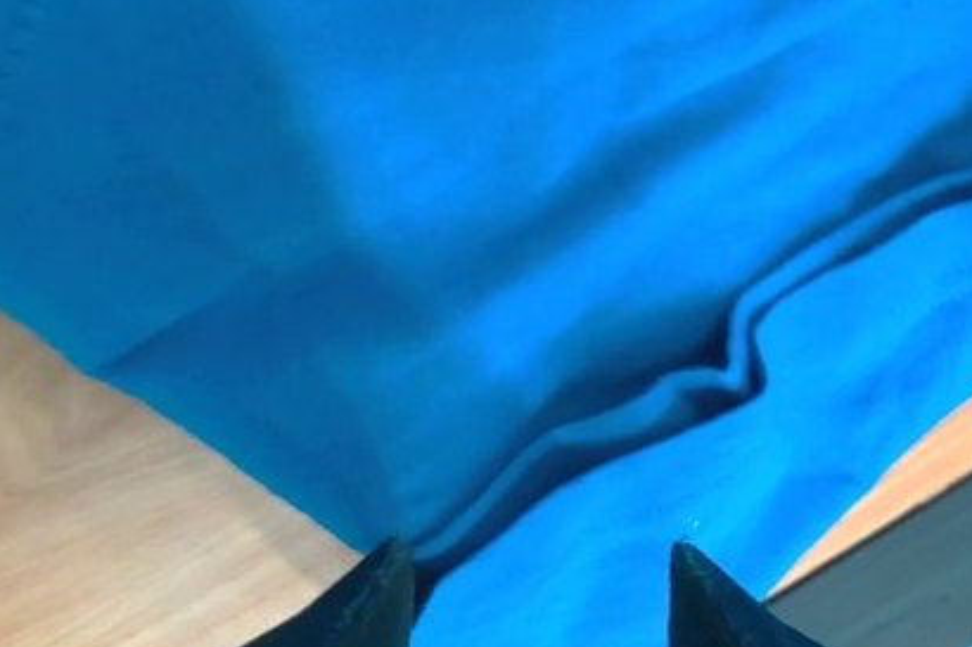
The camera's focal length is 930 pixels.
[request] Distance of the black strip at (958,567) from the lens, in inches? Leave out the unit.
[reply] 12.2
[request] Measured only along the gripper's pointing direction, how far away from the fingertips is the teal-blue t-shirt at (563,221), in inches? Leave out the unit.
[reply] 1.5
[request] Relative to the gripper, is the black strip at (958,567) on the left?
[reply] Nope.
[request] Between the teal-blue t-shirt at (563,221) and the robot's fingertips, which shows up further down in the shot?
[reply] The robot's fingertips.
